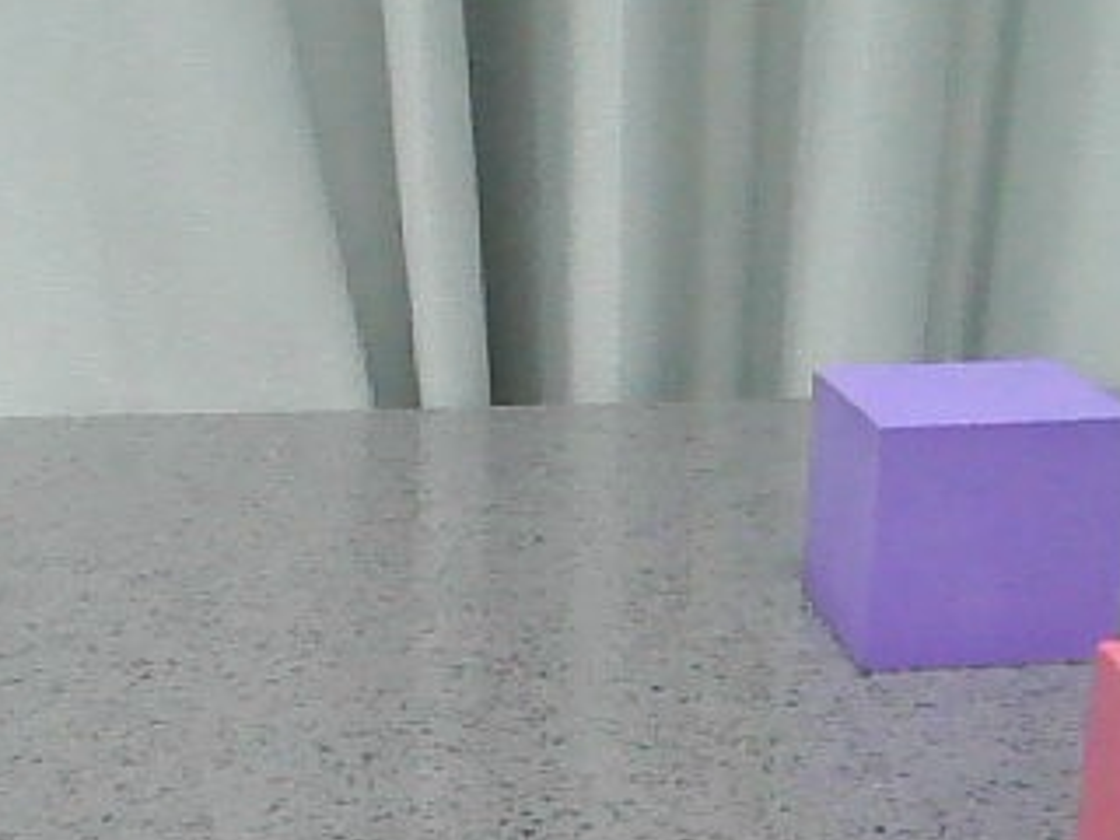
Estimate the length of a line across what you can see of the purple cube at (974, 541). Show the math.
Actual size ~ 7.4 cm
Opposite edges: (974, 365), (974, 663)
Apparent size = 663 - 365 = 298 px
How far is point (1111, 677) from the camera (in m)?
0.26
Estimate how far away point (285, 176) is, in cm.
60.9
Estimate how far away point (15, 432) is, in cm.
61.8
